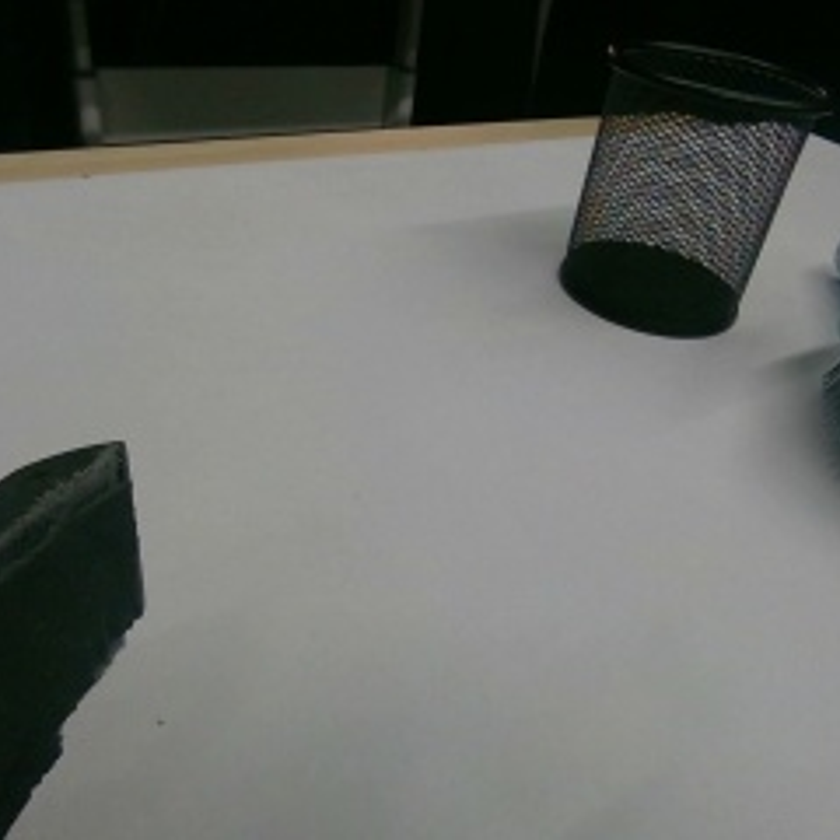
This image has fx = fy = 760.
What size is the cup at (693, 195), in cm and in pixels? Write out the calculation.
Real size ≈ 12.3 cm
Opposite edges: (661, 335), (726, 52)
Size in pixels = sqrt((726 - 661)^2 + (335 - 52)^2) = 290 px
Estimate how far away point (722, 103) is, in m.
0.268
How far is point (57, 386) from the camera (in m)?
0.237
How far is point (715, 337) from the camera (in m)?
0.330
